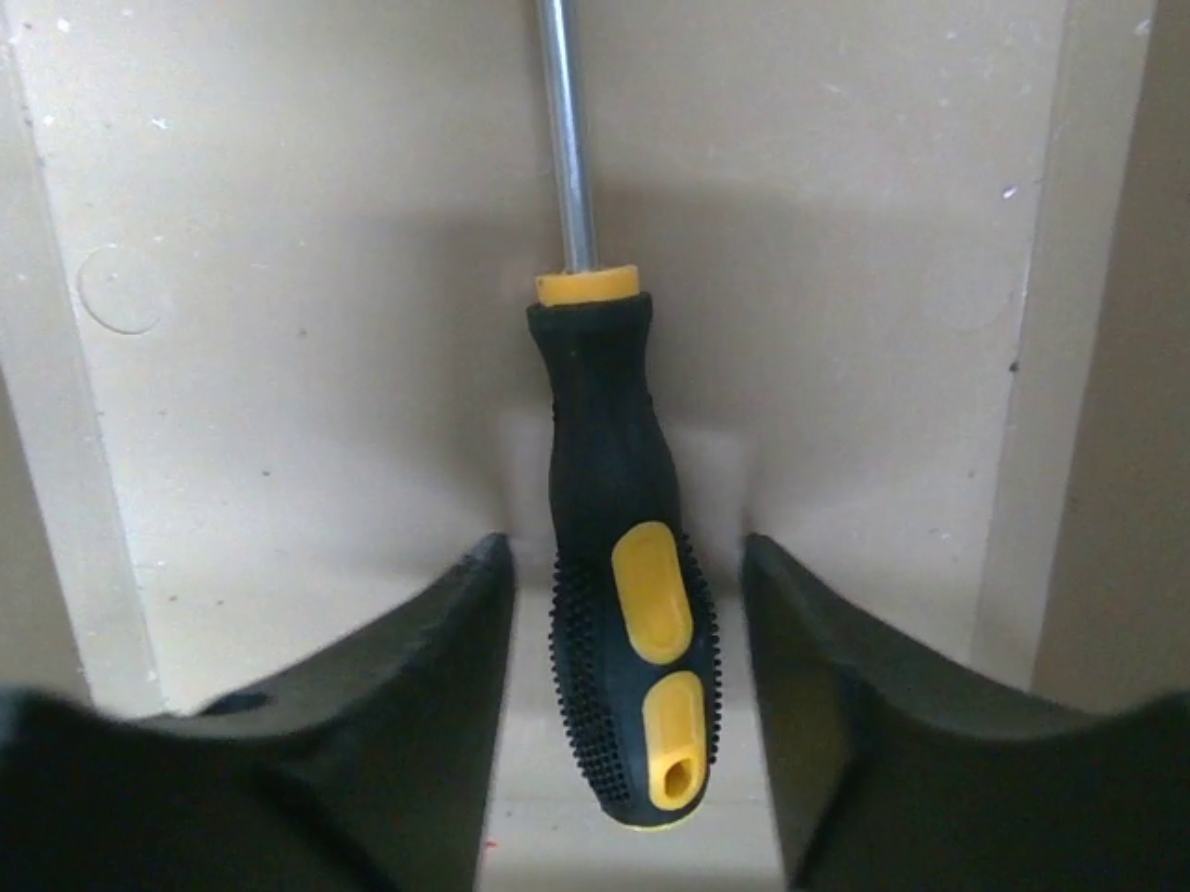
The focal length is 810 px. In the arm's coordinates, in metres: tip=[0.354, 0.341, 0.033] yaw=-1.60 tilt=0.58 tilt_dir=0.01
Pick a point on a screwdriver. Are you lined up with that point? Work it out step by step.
Screwdriver: pixel (634, 632)
Where the gripper would land: (639, 542)
Gap right in the image ≈ -0.001 m
Gap up in the image ≈ -0.007 m
Image right, in the arm's axes = (cos(yaw), sin(yaw)) = (cos(-1.60), sin(-1.60)) = (-0.029, -1.000)
Image up, in the arm's axes = (-sin(yaw), cos(yaw)) = (1.000, -0.029)
Move = gap right × image right + gap up × image up = -0.001 × (-0.029, -1.000) + (-0.007) × (1.000, -0.029) = (-0.007, 0.001) m
Goal = tip + move = (0.354, 0.341) + (-0.007, 0.001) = (0.347, 0.342) m
Length of the move = √((-0.007)² + 0.001²) = 0.007 m
Lined up (within 0.02 m)? 0.007 < 0.02, so yes
